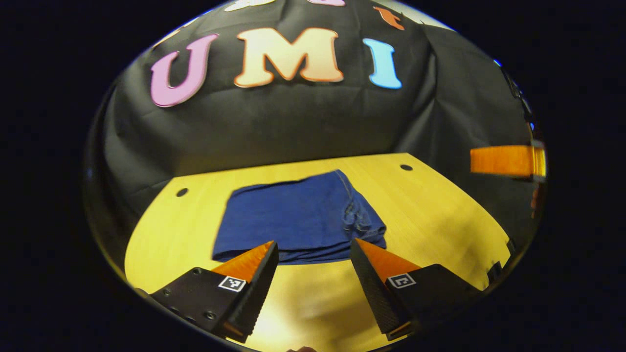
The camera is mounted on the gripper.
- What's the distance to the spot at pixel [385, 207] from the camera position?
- Approximately 34.9 cm.
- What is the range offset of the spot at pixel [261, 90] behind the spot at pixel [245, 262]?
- 27.5 cm more distance.
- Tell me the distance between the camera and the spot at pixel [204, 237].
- Roughly 25.9 cm from the viewpoint.
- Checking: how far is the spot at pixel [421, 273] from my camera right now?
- Somewhere near 6.2 cm.
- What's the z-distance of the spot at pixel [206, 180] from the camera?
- About 49.1 cm.
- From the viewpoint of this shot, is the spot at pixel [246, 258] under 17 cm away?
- Yes.
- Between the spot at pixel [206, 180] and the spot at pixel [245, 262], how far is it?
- Roughly 53.1 cm.
